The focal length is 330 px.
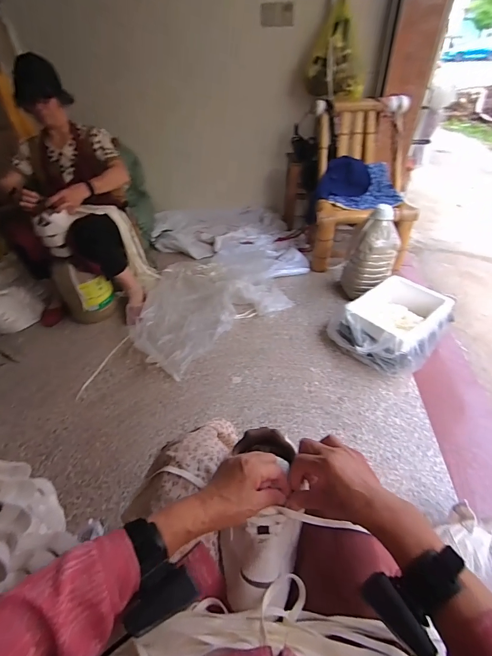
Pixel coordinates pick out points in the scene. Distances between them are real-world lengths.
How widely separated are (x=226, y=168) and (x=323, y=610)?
220.0cm

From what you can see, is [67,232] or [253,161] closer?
[67,232]

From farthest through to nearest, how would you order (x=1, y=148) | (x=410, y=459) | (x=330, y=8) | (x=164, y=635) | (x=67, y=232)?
(x=1, y=148) → (x=330, y=8) → (x=67, y=232) → (x=410, y=459) → (x=164, y=635)

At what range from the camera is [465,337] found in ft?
4.402

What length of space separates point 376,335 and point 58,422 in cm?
107.7

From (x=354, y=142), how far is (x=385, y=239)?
67.1 centimetres

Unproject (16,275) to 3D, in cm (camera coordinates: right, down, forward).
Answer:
(-98.5, -22.3, 139.4)

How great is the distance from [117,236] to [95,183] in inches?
8.86

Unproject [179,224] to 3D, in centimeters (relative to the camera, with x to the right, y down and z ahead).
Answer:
(-44.5, -68.8, 217.0)

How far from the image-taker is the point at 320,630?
344 mm

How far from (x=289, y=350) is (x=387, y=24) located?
1.641 m

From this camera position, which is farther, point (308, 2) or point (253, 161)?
point (253, 161)

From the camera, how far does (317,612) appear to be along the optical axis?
36.5 cm

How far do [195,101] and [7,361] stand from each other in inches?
69.14

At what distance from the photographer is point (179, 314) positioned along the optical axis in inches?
54.33

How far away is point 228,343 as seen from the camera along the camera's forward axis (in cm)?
128.9

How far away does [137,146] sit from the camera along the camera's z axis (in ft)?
6.773

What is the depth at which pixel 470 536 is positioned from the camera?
677 mm

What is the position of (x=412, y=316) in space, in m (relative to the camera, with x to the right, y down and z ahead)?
(0.640, -0.046, 1.255)

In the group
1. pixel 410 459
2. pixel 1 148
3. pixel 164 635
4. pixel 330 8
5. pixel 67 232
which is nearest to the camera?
pixel 164 635

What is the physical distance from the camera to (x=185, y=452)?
48.0 centimetres

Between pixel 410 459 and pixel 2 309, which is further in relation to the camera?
pixel 2 309

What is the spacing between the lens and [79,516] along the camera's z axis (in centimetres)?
82.8
